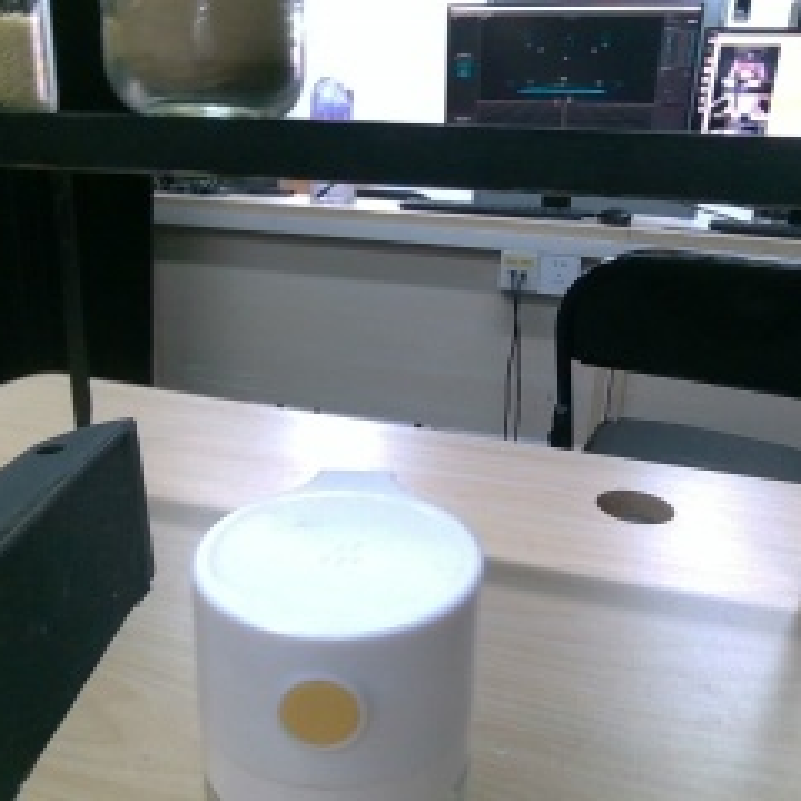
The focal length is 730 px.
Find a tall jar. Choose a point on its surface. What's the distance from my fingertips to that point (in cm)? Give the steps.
Where the fingertips would meet: pixel (478, 439), depth ≈ 11.2 cm
Tall jar: pixel (205, 58), depth ≈ 20.2 cm
Forward = object depth - fingertip depth = 20.2 - 11.2 = 9.0 cm
Right of the fingertips ≈ -6.9 cm
Down from the fingertips ≈ -10.2 cm
Distance = sqrt(forward^2 + right^2 + down^2) = sqrt(9.0^2 + (-6.9)^2 + (-10.2)^2) = 15.3 cm
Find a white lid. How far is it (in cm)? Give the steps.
Location: (338, 562)
Edge pixels: (198, 557), (478, 557)
Span in pixels = 478 - 198 = 280 px
True span ≈ 5.7 cm
Depth = focal length * true span / span in pixels = 730 * 5.7 / 280 = 14.9 cm
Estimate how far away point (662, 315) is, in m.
0.89
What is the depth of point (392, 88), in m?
4.43
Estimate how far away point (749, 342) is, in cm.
86.9
